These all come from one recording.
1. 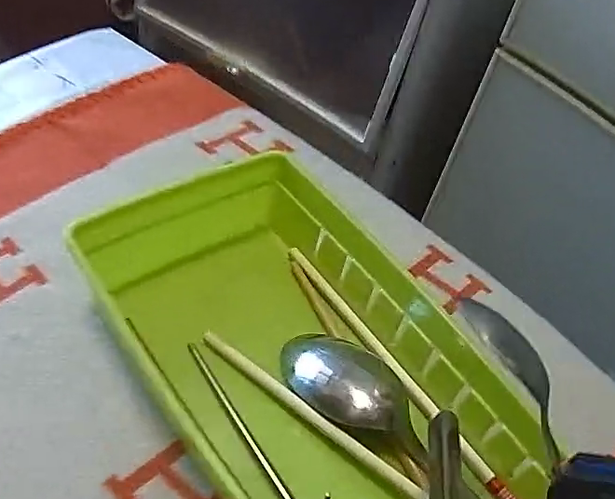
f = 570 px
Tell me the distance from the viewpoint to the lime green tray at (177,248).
around 28 cm
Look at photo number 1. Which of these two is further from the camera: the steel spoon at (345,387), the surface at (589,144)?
the surface at (589,144)
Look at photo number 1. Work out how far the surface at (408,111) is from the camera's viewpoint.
around 72 cm
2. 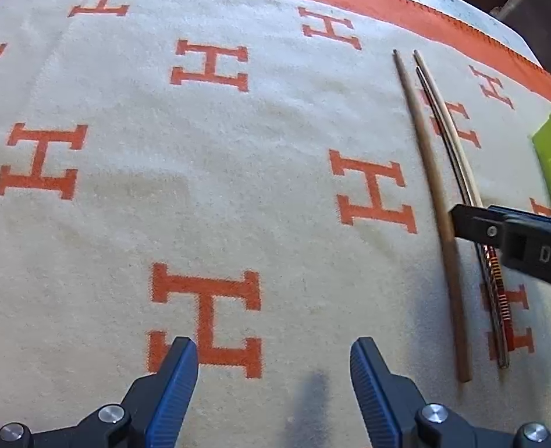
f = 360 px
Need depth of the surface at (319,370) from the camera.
around 14 cm
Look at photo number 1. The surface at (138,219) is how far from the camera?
around 26 cm
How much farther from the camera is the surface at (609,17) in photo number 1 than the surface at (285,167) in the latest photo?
31 cm
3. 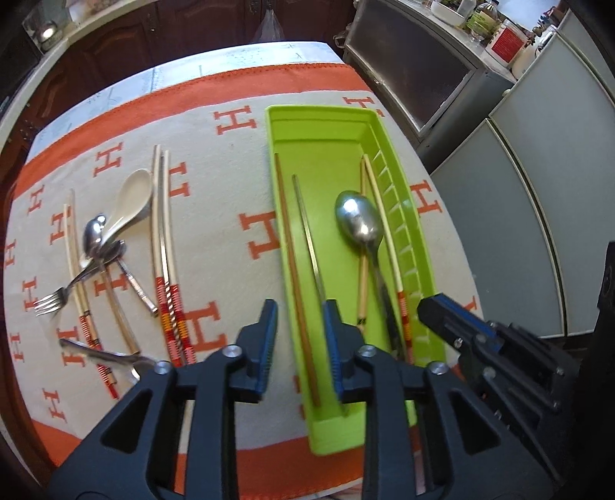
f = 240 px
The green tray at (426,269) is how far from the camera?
around 17 cm
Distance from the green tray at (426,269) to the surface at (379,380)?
around 13 cm
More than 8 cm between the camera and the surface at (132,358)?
yes
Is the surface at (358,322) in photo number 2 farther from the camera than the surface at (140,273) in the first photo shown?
no
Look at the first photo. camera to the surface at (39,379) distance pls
around 23 cm
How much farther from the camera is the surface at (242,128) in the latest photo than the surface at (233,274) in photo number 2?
9 cm
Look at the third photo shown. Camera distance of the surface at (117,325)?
around 16 cm
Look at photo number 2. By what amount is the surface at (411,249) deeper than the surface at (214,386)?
around 5 cm
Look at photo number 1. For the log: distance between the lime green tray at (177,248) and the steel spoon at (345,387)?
around 11 cm
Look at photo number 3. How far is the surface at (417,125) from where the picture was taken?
around 58 cm
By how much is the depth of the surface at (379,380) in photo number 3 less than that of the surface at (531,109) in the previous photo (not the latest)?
23 cm
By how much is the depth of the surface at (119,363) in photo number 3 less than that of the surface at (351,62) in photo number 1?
58 cm
